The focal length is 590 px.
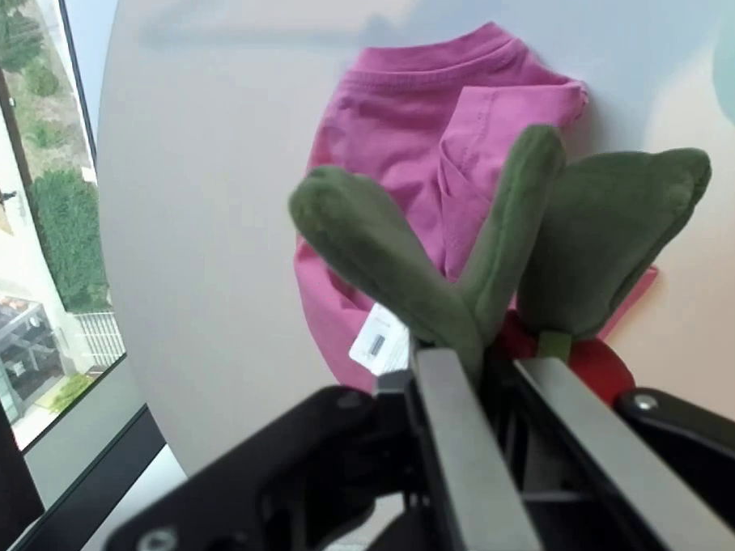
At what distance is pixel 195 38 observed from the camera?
33.5cm

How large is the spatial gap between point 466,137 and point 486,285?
15.0 cm

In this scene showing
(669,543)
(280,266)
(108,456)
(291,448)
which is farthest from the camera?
(108,456)

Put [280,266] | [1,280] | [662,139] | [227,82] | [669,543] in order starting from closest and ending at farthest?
[669,543]
[662,139]
[227,82]
[280,266]
[1,280]

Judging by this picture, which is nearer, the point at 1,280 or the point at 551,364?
the point at 551,364

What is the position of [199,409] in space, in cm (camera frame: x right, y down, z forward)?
(-15.1, 12.0, 52.7)

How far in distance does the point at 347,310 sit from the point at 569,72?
0.16 metres

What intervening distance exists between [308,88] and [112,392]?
146.6 centimetres

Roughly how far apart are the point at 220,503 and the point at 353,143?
0.24 m

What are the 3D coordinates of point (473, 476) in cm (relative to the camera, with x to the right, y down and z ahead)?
(1.6, 3.0, 8.9)

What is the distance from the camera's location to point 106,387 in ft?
5.17

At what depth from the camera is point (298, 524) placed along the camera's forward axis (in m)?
0.10

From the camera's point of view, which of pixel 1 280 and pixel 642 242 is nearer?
pixel 642 242

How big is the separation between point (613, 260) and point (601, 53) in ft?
0.55

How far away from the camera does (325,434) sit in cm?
10.5

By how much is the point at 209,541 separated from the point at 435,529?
32mm

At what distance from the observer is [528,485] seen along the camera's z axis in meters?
0.12

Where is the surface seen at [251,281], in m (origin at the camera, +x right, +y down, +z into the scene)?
(-0.083, 0.005, 0.421)

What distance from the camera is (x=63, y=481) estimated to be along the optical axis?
51.73 inches

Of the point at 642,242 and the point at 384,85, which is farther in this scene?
the point at 384,85

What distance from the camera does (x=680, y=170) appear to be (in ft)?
0.43

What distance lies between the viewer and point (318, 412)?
112 mm

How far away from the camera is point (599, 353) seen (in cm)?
14.6
